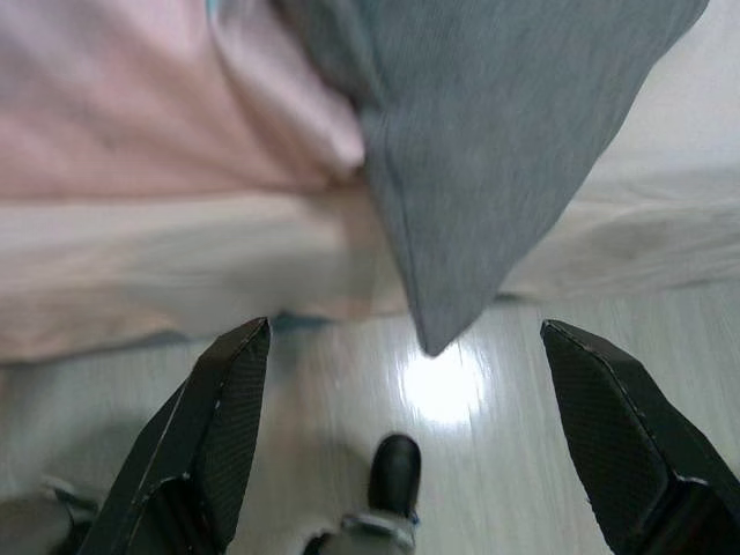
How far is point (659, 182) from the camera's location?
0.940 feet

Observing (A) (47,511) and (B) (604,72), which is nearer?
(B) (604,72)

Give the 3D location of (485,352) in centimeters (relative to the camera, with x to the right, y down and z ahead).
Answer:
(18.2, 12.4, 70.0)

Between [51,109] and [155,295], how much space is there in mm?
144

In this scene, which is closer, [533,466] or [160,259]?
[160,259]

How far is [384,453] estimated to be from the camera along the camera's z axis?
2.163 ft

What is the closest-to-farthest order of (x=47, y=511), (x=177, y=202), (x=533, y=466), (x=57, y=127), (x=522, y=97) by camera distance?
(x=522, y=97) → (x=57, y=127) → (x=177, y=202) → (x=47, y=511) → (x=533, y=466)

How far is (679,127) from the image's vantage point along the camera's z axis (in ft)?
0.913

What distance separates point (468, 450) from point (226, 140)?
60.3cm

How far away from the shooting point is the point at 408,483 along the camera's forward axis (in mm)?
638

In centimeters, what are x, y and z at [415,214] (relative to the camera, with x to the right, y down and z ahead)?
(1.7, -1.9, 15.5)

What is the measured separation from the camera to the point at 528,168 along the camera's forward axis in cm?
14.6

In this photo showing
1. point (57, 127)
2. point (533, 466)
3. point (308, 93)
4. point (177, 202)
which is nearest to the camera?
point (308, 93)

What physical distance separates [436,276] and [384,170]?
0.040 meters

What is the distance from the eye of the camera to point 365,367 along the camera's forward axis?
0.700 m

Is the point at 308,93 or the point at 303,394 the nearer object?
the point at 308,93

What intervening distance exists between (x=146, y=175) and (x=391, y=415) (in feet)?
1.769

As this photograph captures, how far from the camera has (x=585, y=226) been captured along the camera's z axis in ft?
1.023

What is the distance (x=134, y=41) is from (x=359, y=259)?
0.169 metres

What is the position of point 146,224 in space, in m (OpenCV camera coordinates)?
(-0.125, -0.026, 0.265)

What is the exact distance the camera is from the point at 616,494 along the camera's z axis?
0.078 meters

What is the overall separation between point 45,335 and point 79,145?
0.812 ft

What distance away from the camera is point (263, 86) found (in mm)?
166
